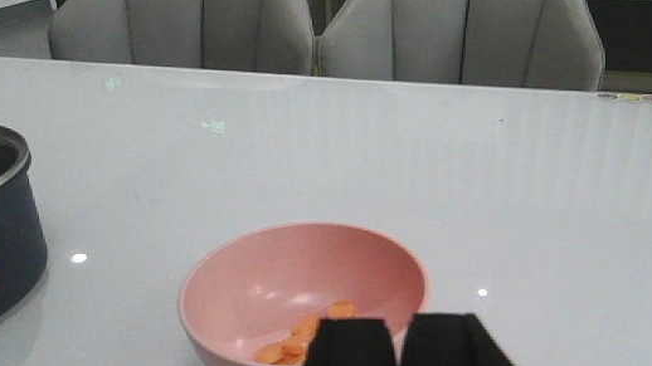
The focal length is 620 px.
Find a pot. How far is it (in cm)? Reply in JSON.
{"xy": [14, 237], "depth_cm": 39.4}
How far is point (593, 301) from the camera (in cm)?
43.1
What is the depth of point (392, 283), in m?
0.387
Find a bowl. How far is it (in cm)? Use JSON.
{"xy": [277, 274], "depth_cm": 40.1}
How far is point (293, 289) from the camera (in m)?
0.404
